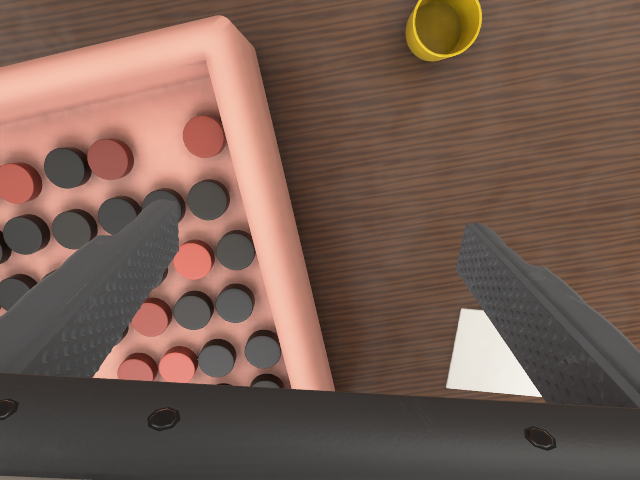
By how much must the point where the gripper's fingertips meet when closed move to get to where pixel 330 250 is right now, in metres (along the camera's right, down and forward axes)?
(0.013, 0.015, 0.377)

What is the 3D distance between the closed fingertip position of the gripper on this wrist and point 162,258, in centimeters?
6.9

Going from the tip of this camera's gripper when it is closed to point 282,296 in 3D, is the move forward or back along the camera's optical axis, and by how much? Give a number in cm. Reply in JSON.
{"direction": "forward", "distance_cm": 23.3}

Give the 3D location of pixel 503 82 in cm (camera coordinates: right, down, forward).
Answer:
(21.5, -18.4, 53.3)

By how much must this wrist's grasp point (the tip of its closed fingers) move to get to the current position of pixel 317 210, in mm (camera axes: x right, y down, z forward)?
(-4, -36, 364)

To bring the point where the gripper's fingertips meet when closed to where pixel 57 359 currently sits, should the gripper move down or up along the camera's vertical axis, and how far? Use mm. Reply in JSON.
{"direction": "down", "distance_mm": 29}

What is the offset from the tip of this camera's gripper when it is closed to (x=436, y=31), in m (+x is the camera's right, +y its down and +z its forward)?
(0.130, -0.233, 0.303)

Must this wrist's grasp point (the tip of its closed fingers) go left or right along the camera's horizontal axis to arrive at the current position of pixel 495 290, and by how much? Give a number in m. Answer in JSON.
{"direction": "right", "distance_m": 0.065}

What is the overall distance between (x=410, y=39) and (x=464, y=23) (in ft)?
0.210

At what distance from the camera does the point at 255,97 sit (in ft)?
1.439

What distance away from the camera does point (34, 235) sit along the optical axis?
21.00 inches

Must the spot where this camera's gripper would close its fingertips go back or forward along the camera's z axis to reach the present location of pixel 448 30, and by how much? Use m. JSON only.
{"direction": "forward", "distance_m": 0.303}

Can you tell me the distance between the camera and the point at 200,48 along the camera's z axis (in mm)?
388

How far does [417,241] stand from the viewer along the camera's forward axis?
0.582 metres

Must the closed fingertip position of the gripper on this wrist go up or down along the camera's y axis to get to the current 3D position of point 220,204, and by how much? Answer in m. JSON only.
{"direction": "up", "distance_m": 0.039}

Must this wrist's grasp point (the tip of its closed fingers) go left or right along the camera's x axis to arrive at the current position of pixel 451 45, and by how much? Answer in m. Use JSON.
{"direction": "right", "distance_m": 0.148}

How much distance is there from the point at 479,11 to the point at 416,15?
0.074 meters

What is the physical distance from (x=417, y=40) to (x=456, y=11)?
0.082m

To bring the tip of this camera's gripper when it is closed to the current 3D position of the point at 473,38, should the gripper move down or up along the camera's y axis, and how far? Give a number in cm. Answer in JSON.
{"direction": "up", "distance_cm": 20.5}

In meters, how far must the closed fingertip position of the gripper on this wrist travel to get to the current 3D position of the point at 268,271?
0.235
